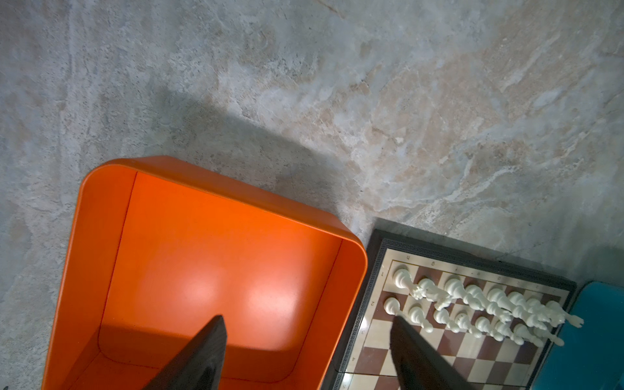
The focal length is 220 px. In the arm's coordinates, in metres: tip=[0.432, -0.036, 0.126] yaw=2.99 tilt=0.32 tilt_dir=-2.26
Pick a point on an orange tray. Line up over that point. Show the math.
Orange tray: pixel (189, 245)
Going straight down, the gripper lands at: (285, 234)
Gap right in the picture ≈ -0.082 m
Gap up in the picture ≈ -0.003 m
Picture right, in the arm's axes = (cos(yaw), sin(yaw)) = (cos(2.99), sin(2.99)) = (-0.989, 0.151)
Picture up, in the arm's axes = (-sin(yaw), cos(yaw)) = (-0.151, -0.989)
Move = gap right × picture right + gap up × picture up = -0.082 × (-0.989, 0.151) + (-0.003) × (-0.151, -0.989) = (0.082, -0.009) m
Goal = tip + move = (0.432, -0.036) + (0.082, -0.009) = (0.514, -0.045) m
Length of the move = √(0.082² + (-0.009)²) = 0.082 m
Lined up to begin with (within 0.02 m)? 0.082 ≥ 0.02, so no
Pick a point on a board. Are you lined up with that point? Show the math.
Board: pixel (495, 364)
Going straight down, the gripper lands at: (285, 234)
Gap right in the picture ≈ 0.260 m
Gap up in the picture ≈ -0.176 m
Picture right, in the arm's axes = (cos(yaw), sin(yaw)) = (cos(2.99), sin(2.99)) = (-0.989, 0.151)
Picture up, in the arm's axes = (-sin(yaw), cos(yaw)) = (-0.151, -0.989)
Move = gap right × picture right + gap up × picture up = 0.260 × (-0.989, 0.151) + (-0.176) × (-0.151, -0.989) = (-0.231, 0.213) m
Goal = tip + move = (0.432, -0.036) + (-0.231, 0.213) = (0.201, 0.177) m
Length of the move = √((-0.231)² + 0.213²) = 0.314 m
Lined up (within 0.02 m)? 0.314 ≥ 0.02, so no
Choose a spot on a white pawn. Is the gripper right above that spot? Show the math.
White pawn: pixel (456, 287)
Going straight down, the gripper lands at: (285, 234)
Gap right in the picture ≈ 0.173 m
Gap up in the picture ≈ -0.059 m
Picture right, in the arm's axes = (cos(yaw), sin(yaw)) = (cos(2.99), sin(2.99)) = (-0.989, 0.151)
Picture up, in the arm's axes = (-sin(yaw), cos(yaw)) = (-0.151, -0.989)
Move = gap right × picture right + gap up × picture up = 0.173 × (-0.989, 0.151) + (-0.059) × (-0.151, -0.989) = (-0.162, 0.084) m
Goal = tip + move = (0.432, -0.036) + (-0.162, 0.084) = (0.270, 0.048) m
Length of the move = √((-0.162)² + 0.084²) = 0.182 m
Lined up (within 0.02 m)? 0.182 ≥ 0.02, so no
